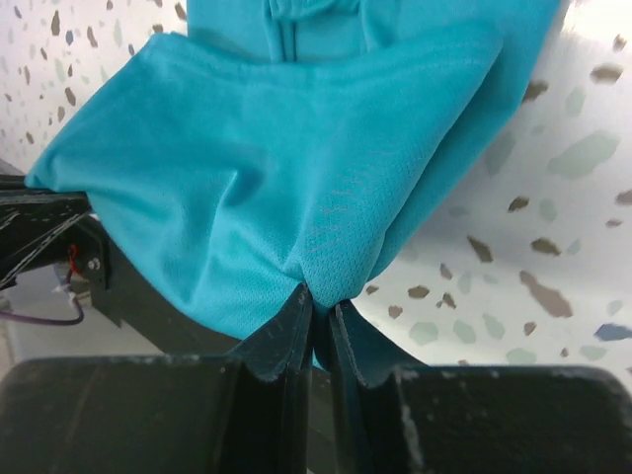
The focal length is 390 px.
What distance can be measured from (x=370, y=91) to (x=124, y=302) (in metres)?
0.391

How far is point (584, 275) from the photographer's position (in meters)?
0.185

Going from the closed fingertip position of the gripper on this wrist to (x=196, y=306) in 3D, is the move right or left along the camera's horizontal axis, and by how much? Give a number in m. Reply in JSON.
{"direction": "left", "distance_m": 0.057}

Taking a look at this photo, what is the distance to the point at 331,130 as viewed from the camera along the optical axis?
0.664 ft

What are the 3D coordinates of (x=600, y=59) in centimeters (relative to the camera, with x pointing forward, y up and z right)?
(16.0, 7.6, 11.5)

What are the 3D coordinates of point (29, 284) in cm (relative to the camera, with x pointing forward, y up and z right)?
(62.6, -6.8, -48.1)

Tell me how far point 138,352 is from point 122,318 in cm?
4.5

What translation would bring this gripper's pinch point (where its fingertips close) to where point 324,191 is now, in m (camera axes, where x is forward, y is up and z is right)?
(0.003, 0.038, 0.002)

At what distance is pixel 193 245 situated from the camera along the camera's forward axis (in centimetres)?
19.0

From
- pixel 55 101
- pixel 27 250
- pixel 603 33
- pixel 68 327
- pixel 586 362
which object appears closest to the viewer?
pixel 603 33

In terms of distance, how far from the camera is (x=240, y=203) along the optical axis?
7.30 inches

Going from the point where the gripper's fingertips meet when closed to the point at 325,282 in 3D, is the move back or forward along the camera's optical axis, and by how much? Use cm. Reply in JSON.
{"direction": "back", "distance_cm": 2.5}

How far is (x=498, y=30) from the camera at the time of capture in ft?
0.541

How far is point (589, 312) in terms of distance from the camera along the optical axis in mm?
188

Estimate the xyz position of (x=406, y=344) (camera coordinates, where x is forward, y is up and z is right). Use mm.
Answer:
(254, -66, 54)

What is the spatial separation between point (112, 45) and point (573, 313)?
15.87 inches

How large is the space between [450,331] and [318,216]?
13.5 cm

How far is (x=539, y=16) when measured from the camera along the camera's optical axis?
6.36 inches

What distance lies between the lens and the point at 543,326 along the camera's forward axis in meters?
0.202

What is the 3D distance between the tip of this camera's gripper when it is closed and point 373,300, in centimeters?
11.7

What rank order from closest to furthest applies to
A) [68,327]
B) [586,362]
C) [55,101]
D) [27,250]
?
[586,362]
[27,250]
[55,101]
[68,327]

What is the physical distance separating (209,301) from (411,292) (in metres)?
0.126

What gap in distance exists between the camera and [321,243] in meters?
0.134

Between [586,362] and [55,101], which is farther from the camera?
[55,101]

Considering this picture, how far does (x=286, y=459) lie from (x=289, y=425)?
0.042ft

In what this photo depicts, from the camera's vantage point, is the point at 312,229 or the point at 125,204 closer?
the point at 312,229

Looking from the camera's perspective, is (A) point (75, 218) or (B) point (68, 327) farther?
(B) point (68, 327)
